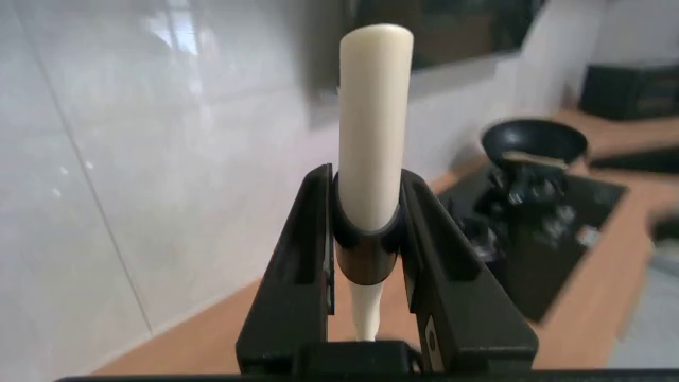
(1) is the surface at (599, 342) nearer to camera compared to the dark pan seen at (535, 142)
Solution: Yes.
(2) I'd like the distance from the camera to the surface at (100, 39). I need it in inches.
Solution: 19.0 in.
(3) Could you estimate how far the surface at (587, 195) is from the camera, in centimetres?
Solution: 101.4 cm.
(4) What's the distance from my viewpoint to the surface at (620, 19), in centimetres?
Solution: 170.4 cm.
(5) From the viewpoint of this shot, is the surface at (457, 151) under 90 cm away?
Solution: No.
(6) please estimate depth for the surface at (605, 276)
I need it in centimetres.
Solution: 70.6 cm.
